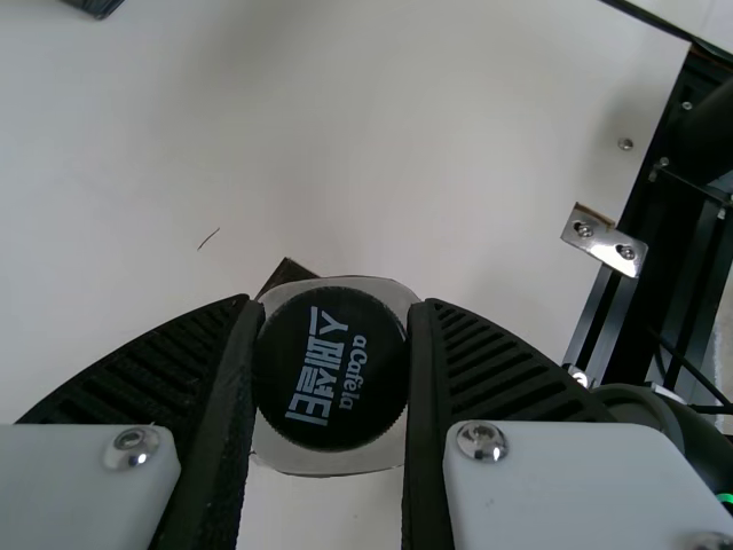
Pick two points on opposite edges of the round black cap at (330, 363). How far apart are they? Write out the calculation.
Real span ≈ 3.9 cm
Edge pixels: (330, 287), (330, 450)
Apparent span = 450 - 287 = 163 px
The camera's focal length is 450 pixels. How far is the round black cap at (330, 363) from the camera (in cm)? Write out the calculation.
Distance from the camera = focal length × real span / apparent span = 450 × 3.9 / 163 = 10.8 cm
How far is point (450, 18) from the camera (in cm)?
41.2
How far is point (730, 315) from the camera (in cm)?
36.6
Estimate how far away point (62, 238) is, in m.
0.326
